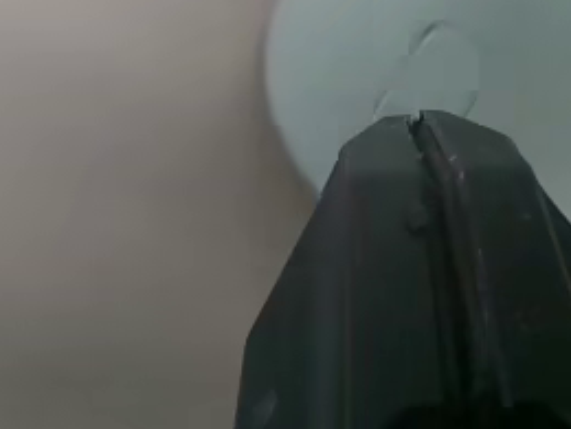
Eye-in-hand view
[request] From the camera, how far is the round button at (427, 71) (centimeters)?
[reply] 11.6 cm
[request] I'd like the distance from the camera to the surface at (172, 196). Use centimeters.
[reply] 13.2 cm
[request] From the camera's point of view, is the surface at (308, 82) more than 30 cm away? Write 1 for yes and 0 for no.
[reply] 0
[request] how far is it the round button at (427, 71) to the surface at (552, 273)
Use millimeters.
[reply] 56 mm
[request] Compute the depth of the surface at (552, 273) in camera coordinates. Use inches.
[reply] 2.6 in
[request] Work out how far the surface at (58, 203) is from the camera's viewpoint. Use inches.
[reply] 5.1 in
